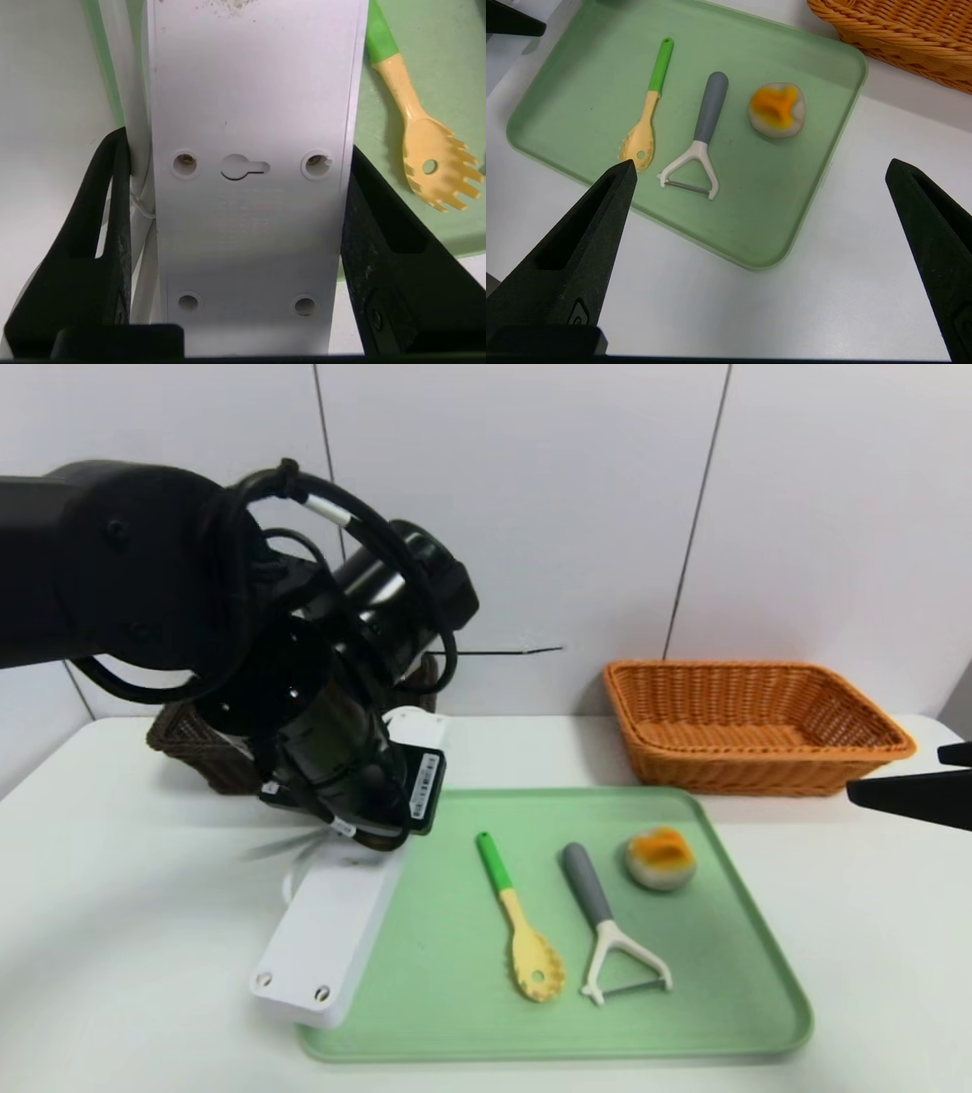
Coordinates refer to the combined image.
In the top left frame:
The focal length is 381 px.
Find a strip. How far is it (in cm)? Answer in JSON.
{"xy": [249, 87], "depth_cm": 9.8}
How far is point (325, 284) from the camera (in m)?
0.113
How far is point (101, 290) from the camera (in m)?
0.077
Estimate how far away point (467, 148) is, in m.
0.223
